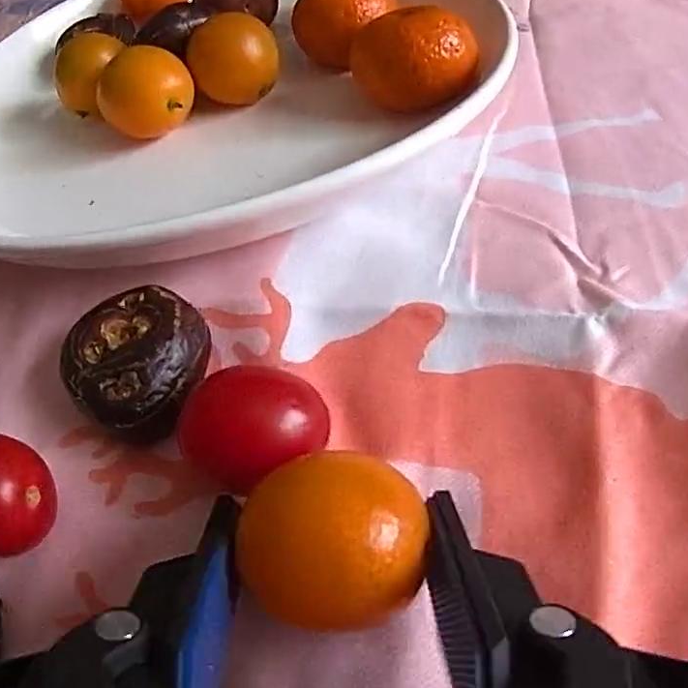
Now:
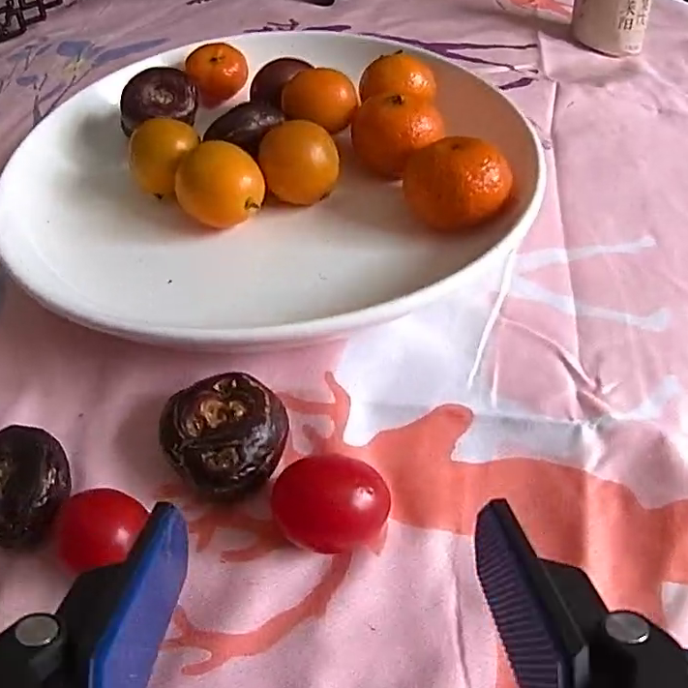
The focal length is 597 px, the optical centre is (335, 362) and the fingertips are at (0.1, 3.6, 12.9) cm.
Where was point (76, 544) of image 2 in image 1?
out of view
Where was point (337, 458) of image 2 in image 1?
[259, 371]
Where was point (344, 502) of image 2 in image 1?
[269, 427]
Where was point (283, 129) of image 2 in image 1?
[212, 24]
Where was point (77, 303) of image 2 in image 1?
out of view
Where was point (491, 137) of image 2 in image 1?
[451, 9]
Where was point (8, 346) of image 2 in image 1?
out of view
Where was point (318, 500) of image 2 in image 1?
[234, 426]
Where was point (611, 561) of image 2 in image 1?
[637, 491]
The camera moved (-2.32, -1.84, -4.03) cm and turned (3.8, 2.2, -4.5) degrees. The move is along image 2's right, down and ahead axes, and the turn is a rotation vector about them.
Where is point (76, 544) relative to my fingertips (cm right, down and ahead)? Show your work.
In image 1: out of view, so can't triangulate
Depth by eye ≈ 15.0 cm
Right of the camera ≈ -7.2 cm
Down from the camera ≈ 5.1 cm
Offset = (right, down, depth) − fingertips = (-7.2, 5.1, 15.0) − (0.1, 3.6, 12.9) = (-7.3, 1.5, 2.1) cm
Between the fingers? no
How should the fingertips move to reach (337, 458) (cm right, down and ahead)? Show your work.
In image 1: (259, 371)
Lens distortion: small
Corrected for the turn = (259, 371) rotated by (-3.8, -2.2, 4.5) degrees = (233, 404)
Parallax in x = 233 − 337 = -104 px
Pixels from centre = 233 − 335 = -102 px
Depth = (focal length × move right − pixels from centre × move ahead) / parallax = (597 × (-2.32) − (-102) × (-4.03)) / (-104) = (-1385.04 − 411.06) / (-104) = -1796.1 / (-104) = 17.3 cm
Right of the camera = (x − centre x) × depth / focal length = (337 − 335) × 17.3 / 597 = 0.1 cm
Down from the camera = (y − centre y) × depth / focal length = (458 − 362) × 17.3 / 597 = 2.8 cm
Offset = (right, down, depth) − fingertips = (0.1, 2.8, 17.3) − (0.1, 3.6, 12.9) = (0.0, -0.8, 4.4) cm
Between the fingers? no
